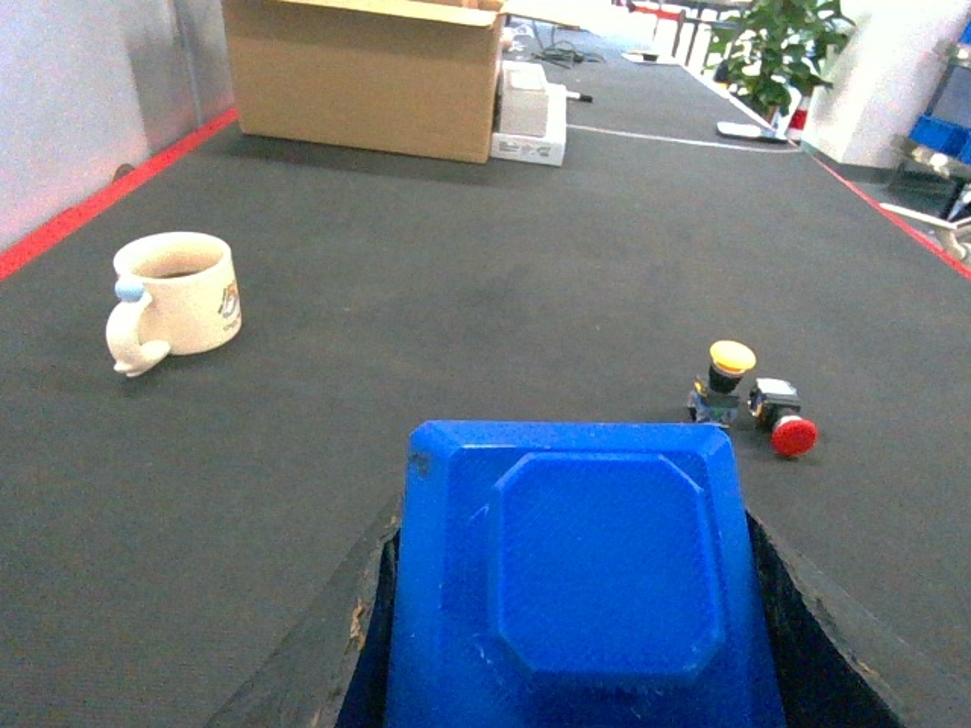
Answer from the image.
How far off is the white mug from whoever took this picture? The depth of the white mug is 53.8 centimetres.
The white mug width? From the image, the width of the white mug is estimated at 11.3 centimetres.
